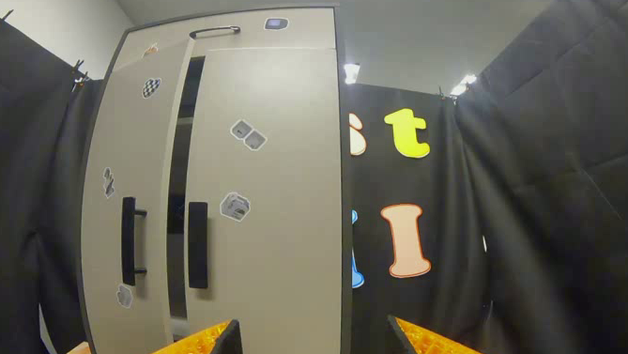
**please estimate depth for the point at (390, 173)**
43.6 in.

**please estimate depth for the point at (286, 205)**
17.1 in.

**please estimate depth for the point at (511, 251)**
33.1 in.

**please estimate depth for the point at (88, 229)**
17.4 in.

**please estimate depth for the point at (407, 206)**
41.8 in.

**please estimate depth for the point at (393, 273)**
38.0 in.

